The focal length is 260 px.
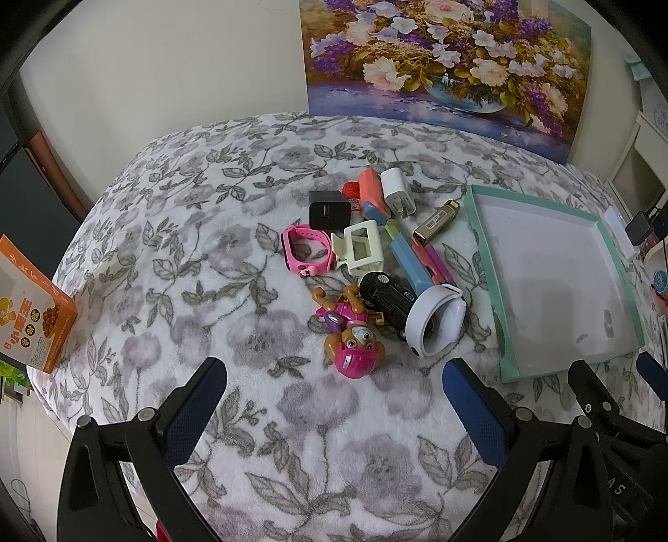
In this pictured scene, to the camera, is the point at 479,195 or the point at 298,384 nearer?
the point at 298,384

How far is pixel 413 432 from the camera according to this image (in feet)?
0.591

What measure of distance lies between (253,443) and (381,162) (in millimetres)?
384

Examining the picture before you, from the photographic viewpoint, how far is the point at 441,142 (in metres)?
0.367

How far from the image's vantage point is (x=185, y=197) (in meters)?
0.346

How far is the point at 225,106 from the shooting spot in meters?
0.463

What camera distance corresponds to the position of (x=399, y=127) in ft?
1.317

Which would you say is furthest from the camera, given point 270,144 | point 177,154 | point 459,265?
point 177,154

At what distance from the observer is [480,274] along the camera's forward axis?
24.7 centimetres

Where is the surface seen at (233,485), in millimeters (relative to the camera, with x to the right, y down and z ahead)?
(-87, 175, 162)

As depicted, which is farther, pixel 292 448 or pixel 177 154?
pixel 177 154

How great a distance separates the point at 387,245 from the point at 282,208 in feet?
0.458

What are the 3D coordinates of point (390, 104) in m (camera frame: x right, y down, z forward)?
(0.113, -0.354, 0.397)

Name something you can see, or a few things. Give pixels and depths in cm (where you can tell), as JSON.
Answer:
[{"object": "white plug", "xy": [397, 192], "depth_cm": 25.9}, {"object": "cream hair clip", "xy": [361, 248], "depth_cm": 24.4}, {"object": "orange box", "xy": [31, 304]}, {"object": "white wristband", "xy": [434, 321]}, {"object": "black toy car", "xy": [386, 298], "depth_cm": 21.6}, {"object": "pink watch", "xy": [307, 250], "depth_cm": 27.5}]

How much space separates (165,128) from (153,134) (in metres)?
0.062

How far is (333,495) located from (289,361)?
12.6 centimetres

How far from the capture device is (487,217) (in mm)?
281

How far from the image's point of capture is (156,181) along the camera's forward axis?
0.390 meters
